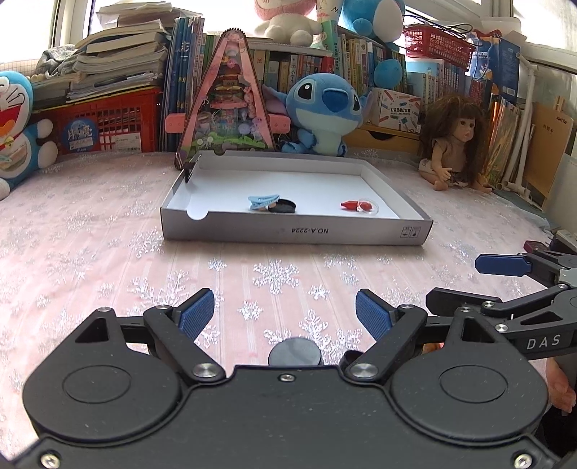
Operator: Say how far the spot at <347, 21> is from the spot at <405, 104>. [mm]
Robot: About 261 millimetres.
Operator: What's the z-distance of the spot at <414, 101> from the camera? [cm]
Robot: About 57.1 centimetres.
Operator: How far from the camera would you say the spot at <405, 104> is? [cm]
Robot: About 57.2 centimetres.
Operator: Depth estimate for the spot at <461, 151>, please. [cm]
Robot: About 53.1 centimetres.
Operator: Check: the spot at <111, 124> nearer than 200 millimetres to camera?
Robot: No.
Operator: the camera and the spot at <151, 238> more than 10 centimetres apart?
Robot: Yes.
